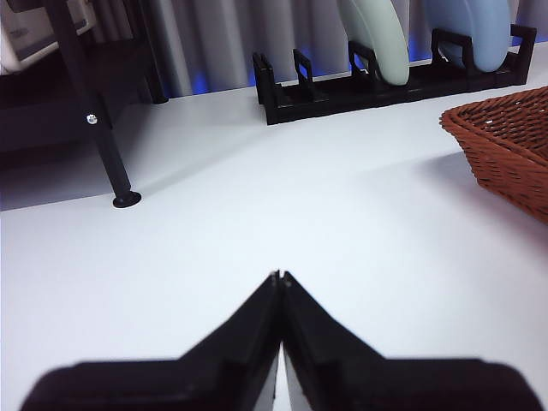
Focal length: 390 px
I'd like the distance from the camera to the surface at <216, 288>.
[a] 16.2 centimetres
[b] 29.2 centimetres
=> [b] 29.2 centimetres
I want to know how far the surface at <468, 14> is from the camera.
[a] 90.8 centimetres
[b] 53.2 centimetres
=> [b] 53.2 centimetres
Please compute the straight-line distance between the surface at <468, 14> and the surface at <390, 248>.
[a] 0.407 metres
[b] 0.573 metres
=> [a] 0.407 metres
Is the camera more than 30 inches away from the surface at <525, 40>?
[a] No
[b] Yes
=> [a] No
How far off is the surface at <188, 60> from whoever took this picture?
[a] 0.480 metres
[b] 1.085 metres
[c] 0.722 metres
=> [c] 0.722 metres
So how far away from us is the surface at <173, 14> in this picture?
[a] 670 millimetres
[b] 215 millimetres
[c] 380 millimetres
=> [a] 670 millimetres
